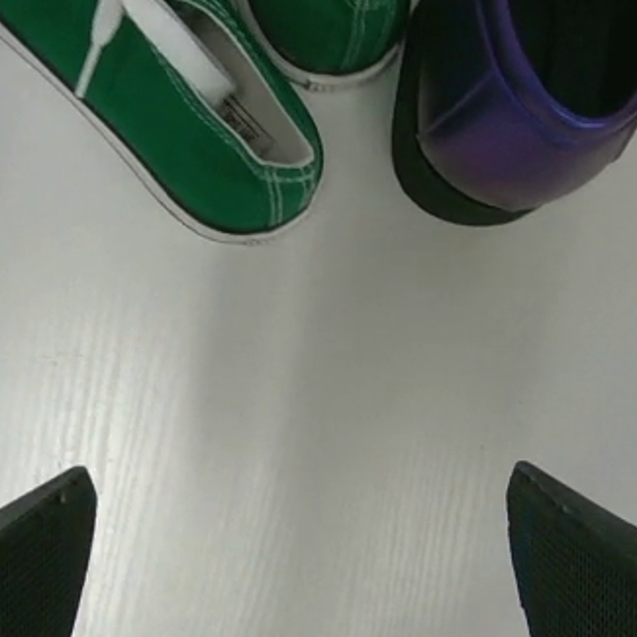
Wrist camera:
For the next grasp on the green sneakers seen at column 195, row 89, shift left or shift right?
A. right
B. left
B.
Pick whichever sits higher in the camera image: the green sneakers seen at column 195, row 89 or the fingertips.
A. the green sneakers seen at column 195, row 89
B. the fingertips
A.
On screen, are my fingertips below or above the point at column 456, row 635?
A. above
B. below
A.
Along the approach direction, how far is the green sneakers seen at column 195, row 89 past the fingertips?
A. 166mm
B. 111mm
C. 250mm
A.
